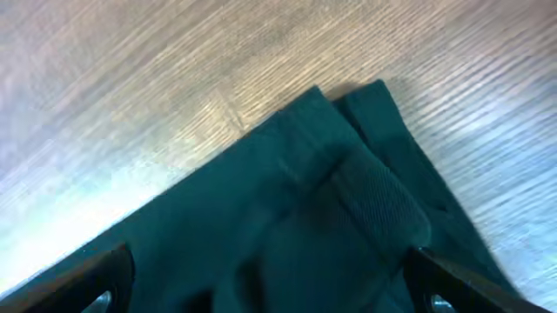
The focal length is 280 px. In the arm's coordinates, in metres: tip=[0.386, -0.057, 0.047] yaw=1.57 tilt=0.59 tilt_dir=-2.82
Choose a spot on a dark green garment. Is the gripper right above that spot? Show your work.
Dark green garment: pixel (283, 231)
Where the gripper would land: (296, 236)
Offset right in the image ≈ -0.007 m
Offset up in the image ≈ 0.002 m
Image right, in the arm's axes = (cos(yaw), sin(yaw)) = (cos(1.57), sin(1.57)) = (0.001, 1.000)
Image up, in the arm's axes = (-sin(yaw), cos(yaw)) = (-1.000, 0.001)
Move = offset right · image right + offset up · image up = -0.007 · (0.001, 1.000) + 0.002 · (-1.000, 0.001) = (-0.002, -0.007) m
Goal = tip + move = (0.386, -0.057) + (-0.002, -0.007) = (0.384, -0.064) m
Length of the move = √((-0.002)² + (-0.007)²) = 0.007 m
Lined up (within 0.02 m)? 0.007 < 0.02, so yes
